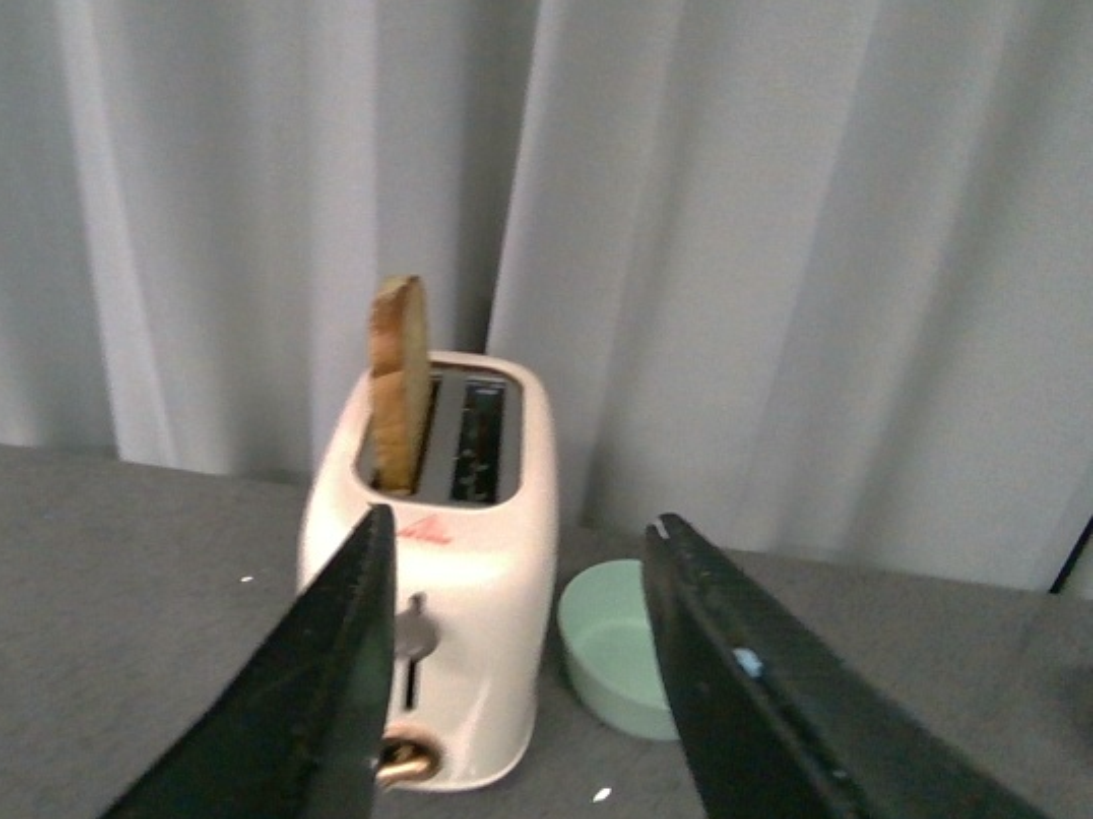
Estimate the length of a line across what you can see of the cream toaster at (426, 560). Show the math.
True size: about 24.2 cm
Opposite edges: (402, 783), (449, 353)
Size in pixels = sqrt((449 - 402)^2 + (783 - 353)^2) = 433 px
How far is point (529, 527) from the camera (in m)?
0.38
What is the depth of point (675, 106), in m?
0.49
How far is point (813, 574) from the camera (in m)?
0.61
